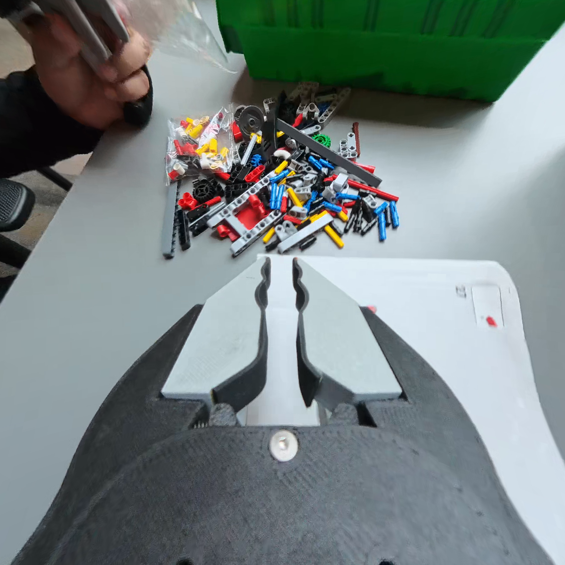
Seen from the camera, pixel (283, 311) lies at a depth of 19.0 centimeters.
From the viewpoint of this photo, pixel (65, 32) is 18.9 centimeters away.
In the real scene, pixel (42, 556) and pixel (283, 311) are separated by 15.8 centimeters, point to point.
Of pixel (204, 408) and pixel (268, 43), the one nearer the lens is pixel (204, 408).
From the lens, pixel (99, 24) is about 20.8 centimeters away.
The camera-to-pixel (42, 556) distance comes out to 3.9 centimeters.
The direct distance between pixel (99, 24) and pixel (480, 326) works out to 39.9 centimeters.
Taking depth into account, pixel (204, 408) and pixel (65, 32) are 30.5 centimeters apart.
